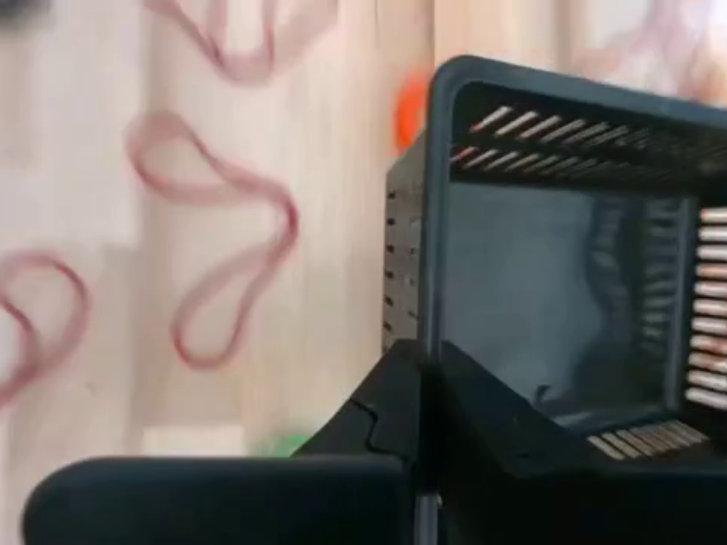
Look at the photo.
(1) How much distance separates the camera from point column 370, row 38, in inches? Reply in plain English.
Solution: Point column 370, row 38 sits 9.8 in from the camera.
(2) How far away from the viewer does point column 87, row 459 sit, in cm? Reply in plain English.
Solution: Seen from the camera, point column 87, row 459 lies at a depth of 21.4 cm.
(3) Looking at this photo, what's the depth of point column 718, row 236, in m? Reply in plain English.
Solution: In this image, the depth of point column 718, row 236 is roughly 0.192 m.
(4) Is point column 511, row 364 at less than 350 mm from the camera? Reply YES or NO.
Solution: YES
